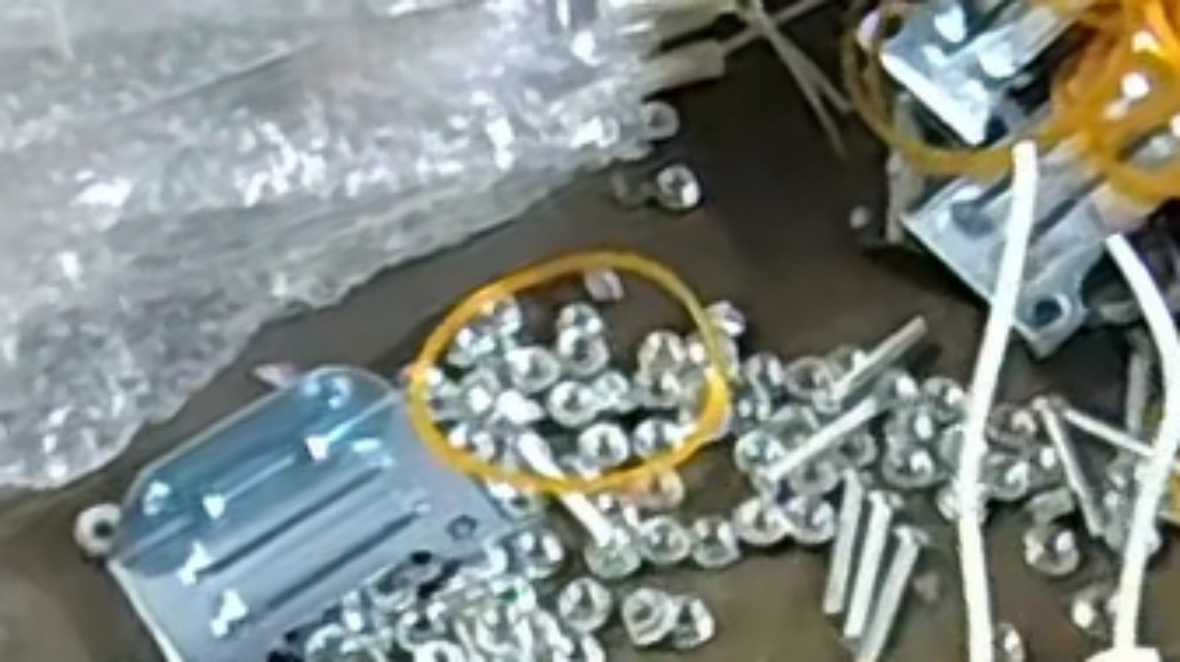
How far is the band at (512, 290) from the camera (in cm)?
35.7
